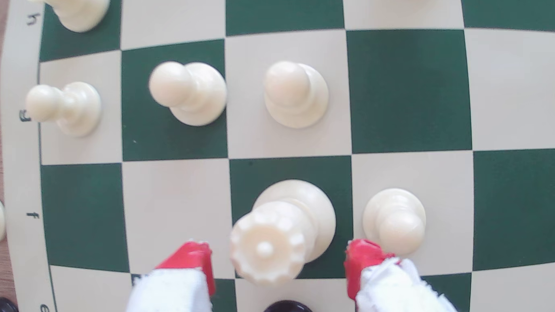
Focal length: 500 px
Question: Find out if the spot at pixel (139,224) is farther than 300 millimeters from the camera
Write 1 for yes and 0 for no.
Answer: 0

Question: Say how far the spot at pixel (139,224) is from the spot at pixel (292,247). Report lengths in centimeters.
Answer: ~7.6 centimeters

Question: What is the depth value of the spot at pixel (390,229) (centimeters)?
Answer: ~11.9 centimeters

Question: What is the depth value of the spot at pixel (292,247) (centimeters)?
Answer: ~10.0 centimeters

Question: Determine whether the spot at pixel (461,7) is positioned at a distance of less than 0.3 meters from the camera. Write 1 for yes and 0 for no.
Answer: 1

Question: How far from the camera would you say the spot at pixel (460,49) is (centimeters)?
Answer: ~14.1 centimeters

